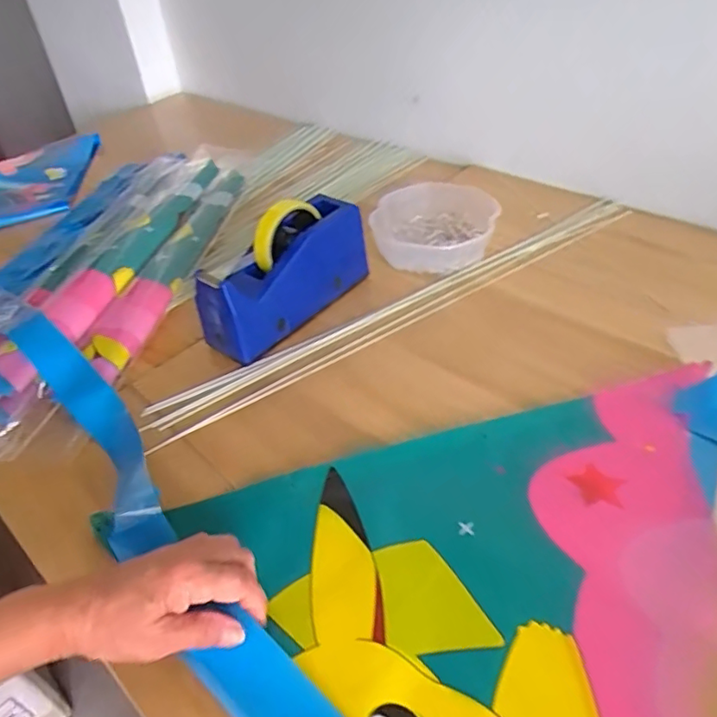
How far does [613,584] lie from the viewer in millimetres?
408

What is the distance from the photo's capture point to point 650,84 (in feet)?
5.969

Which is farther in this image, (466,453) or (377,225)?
(377,225)

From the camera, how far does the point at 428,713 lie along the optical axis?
35.8 cm

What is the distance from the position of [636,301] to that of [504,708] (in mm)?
426

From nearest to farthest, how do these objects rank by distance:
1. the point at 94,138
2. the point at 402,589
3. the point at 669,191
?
the point at 402,589 < the point at 94,138 < the point at 669,191

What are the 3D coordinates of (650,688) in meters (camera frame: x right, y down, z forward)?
(0.179, 0.202, 0.358)

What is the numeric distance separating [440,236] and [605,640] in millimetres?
508

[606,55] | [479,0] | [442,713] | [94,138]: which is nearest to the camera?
[442,713]

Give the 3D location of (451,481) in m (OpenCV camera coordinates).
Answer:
(0.074, 0.099, 0.469)

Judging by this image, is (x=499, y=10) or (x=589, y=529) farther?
(x=499, y=10)

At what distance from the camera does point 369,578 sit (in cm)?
41.8

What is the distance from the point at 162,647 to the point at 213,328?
31.1 centimetres

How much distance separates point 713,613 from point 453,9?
154.5 cm

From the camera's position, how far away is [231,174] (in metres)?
0.927

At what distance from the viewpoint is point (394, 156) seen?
37.27 inches

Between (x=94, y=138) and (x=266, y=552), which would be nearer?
(x=266, y=552)

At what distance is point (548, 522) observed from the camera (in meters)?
0.446

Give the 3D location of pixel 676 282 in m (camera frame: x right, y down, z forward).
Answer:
(0.345, -0.082, 0.634)

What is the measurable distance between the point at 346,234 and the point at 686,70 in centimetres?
183.3

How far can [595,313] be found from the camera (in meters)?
0.597

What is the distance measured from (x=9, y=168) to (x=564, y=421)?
43.95 inches

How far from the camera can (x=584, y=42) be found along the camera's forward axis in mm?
1678
